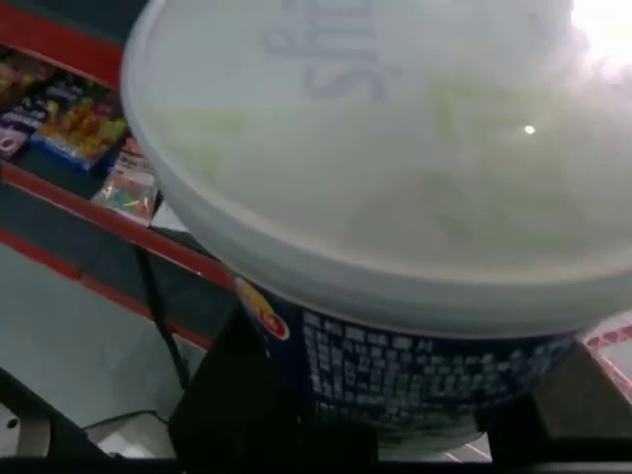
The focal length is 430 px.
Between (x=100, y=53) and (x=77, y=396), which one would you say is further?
(x=77, y=396)

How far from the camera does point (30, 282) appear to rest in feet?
4.233

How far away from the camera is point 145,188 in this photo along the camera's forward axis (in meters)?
0.815

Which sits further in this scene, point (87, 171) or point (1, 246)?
point (1, 246)

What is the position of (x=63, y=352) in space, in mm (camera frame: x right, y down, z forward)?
(-665, 306, 1191)

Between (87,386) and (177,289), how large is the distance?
323 mm

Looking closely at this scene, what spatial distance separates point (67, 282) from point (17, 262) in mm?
175

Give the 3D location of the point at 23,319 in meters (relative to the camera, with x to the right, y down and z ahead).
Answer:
(-0.803, 0.227, 1.244)

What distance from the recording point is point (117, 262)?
3.990 ft

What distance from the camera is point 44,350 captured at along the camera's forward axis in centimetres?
119.8

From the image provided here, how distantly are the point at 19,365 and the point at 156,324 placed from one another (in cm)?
37.3

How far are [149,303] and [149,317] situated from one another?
38mm

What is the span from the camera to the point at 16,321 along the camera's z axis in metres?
1.242

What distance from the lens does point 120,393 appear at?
3.694 feet

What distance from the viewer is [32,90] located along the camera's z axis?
976 mm

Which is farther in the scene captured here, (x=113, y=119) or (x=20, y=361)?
(x=20, y=361)

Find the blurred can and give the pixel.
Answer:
(454, 171)

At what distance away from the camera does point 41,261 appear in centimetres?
126.1
